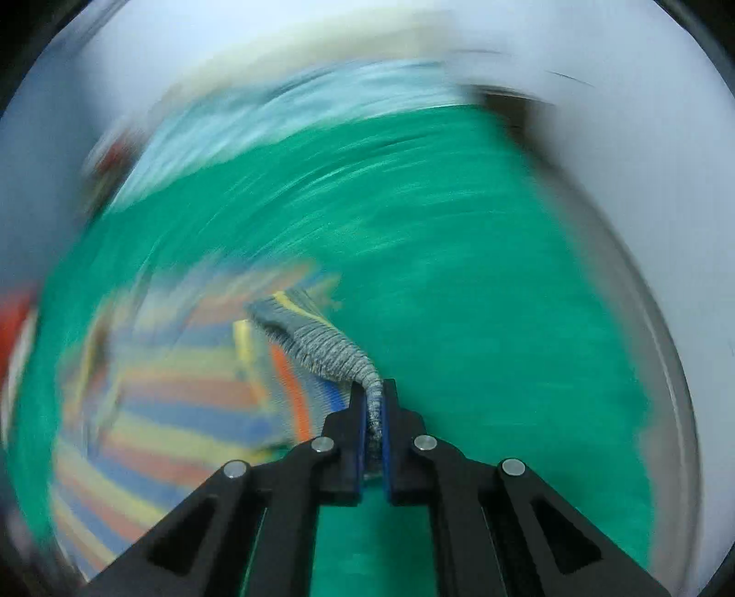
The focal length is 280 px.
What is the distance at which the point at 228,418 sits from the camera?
18.8 cm

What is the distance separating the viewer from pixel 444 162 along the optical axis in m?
0.387

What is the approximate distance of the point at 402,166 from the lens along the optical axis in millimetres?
396

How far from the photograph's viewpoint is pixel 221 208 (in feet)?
1.392

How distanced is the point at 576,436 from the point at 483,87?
1466 millimetres

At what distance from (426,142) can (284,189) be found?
0.912ft

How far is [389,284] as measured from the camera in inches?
9.73

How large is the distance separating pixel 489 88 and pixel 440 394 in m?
1.439

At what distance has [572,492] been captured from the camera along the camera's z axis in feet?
0.391

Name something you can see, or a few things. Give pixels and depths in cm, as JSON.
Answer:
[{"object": "blanket", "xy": [483, 299], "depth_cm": 21.8}]

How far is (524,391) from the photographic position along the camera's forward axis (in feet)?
0.551

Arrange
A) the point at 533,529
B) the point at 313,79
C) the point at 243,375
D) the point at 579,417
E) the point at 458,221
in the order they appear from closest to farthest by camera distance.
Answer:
the point at 533,529
the point at 579,417
the point at 243,375
the point at 458,221
the point at 313,79

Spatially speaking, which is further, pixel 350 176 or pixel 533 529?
pixel 350 176

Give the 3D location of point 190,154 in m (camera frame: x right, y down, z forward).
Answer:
(-0.754, -0.683, 0.894)

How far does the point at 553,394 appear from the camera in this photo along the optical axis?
16.1 centimetres

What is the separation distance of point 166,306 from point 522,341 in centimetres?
37.0

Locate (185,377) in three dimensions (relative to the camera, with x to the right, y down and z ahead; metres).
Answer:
(-0.167, 0.056, 0.217)

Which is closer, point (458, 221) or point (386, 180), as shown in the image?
point (458, 221)
